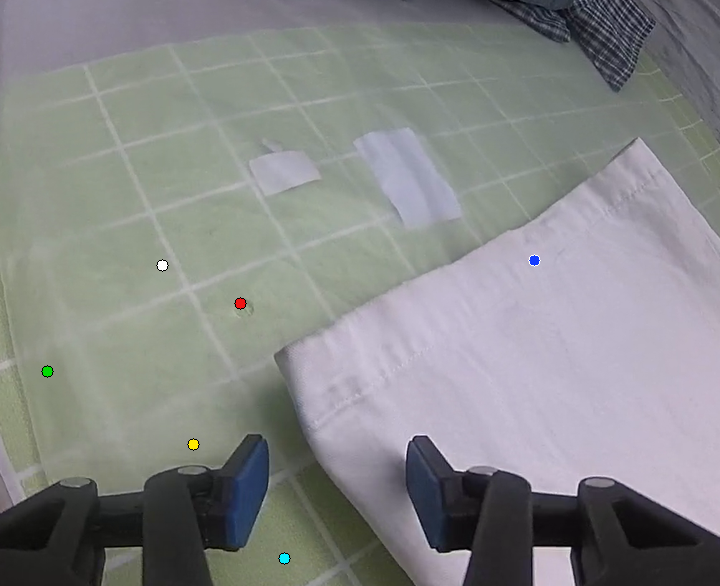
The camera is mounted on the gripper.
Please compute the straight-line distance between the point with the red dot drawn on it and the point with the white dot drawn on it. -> Somewhere around 0.035m.
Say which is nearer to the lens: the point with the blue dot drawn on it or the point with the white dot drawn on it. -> Going with the point with the white dot drawn on it.
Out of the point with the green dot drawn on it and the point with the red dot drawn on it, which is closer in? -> The point with the green dot drawn on it is closest.
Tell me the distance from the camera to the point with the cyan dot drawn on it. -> Approximately 0.167m.
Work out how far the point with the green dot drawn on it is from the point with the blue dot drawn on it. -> Best guess: 0.230m.
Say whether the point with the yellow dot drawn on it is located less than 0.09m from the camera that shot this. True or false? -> False
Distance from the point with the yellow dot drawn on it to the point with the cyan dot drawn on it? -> roughly 0.051m
